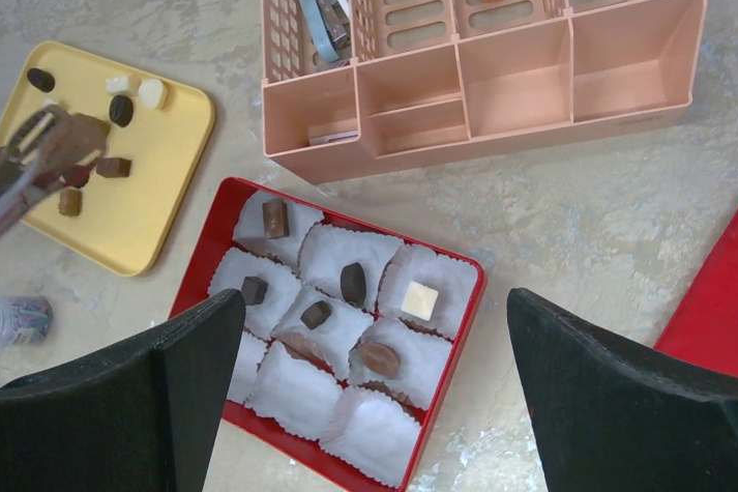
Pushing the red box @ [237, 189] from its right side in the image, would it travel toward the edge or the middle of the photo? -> The edge.
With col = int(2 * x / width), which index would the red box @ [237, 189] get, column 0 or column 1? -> Column 0.
